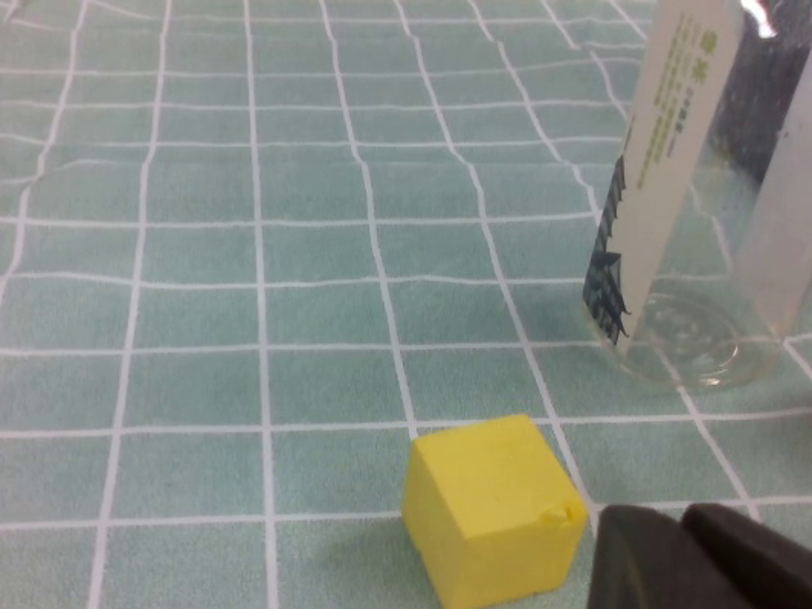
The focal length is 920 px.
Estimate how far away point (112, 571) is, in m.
0.254
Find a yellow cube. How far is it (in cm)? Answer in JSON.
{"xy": [492, 512], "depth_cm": 22.7}
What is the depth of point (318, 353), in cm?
32.6
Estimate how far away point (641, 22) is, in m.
0.574
